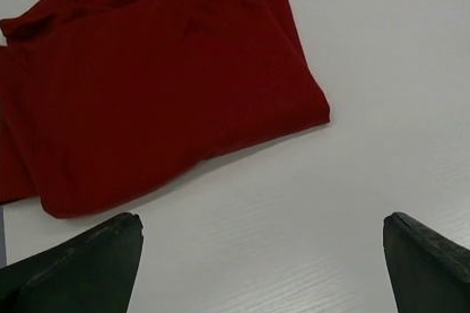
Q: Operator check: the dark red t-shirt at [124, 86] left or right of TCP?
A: left
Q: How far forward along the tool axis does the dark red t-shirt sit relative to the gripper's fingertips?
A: 0.223 meters
